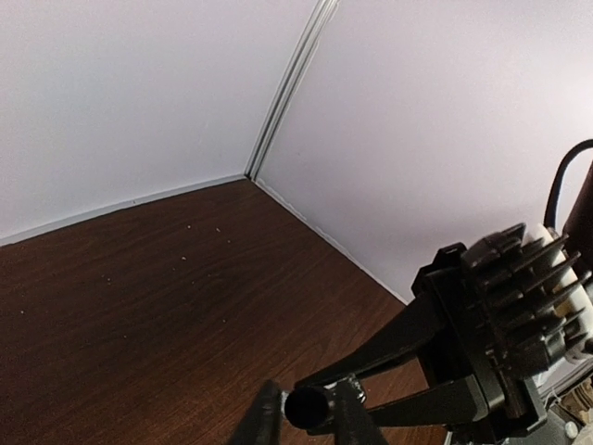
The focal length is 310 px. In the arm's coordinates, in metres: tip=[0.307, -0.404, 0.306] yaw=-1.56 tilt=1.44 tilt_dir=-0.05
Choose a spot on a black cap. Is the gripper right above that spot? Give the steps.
Black cap: at (306, 407)
Where the gripper would land: (308, 393)
Gap right in the image ≈ 0.000 m
Gap up in the image ≈ -0.005 m
Image right, in the arm's axes = (cos(yaw), sin(yaw)) = (cos(-1.56), sin(-1.56)) = (0.011, -1.000)
Image up, in the arm's axes = (-sin(yaw), cos(yaw)) = (1.000, 0.011)
Move = gap right × image right + gap up × image up = 0.000 × (0.011, -1.000) + (-0.005) × (1.000, 0.011) = (-0.005, 0.000) m
Target = tip + move = (0.307, -0.404) + (-0.005, 0.000) = (0.302, -0.404) m
Distance to move = √((-0.005)² + 0.000²) = 0.005 m
Lined up (within 0.02 m)? 0.005 < 0.02, so yes
